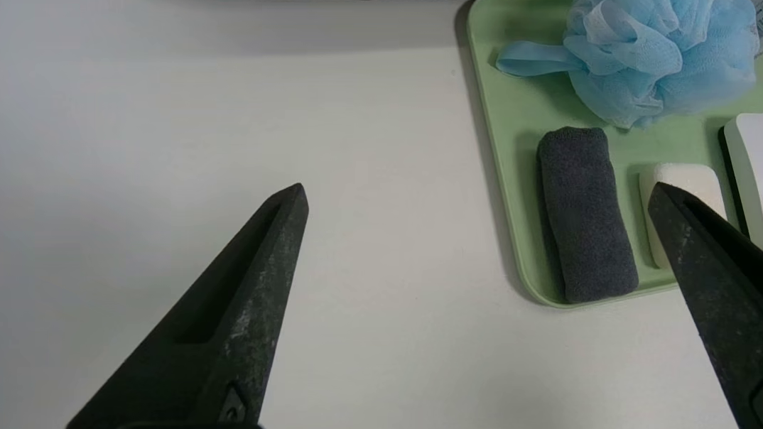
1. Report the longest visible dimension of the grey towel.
approx. 4.9 inches
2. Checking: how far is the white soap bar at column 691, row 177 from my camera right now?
approx. 14.5 inches
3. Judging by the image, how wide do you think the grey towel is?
approx. 2.0 inches
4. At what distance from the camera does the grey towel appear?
approx. 12.9 inches
